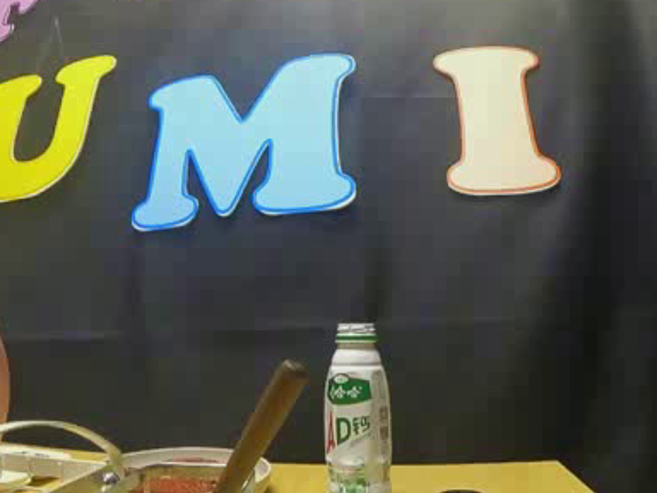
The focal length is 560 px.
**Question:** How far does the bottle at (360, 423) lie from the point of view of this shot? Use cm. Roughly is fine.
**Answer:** 45 cm.

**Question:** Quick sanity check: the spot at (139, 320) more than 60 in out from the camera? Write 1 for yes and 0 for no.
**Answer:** 0

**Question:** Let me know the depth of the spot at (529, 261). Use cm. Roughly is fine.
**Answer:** 73 cm.

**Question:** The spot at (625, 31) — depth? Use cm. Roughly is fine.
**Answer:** 84 cm.

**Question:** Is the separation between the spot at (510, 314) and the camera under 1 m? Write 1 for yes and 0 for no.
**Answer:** 1

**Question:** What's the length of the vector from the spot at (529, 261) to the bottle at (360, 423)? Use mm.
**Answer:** 401 mm.

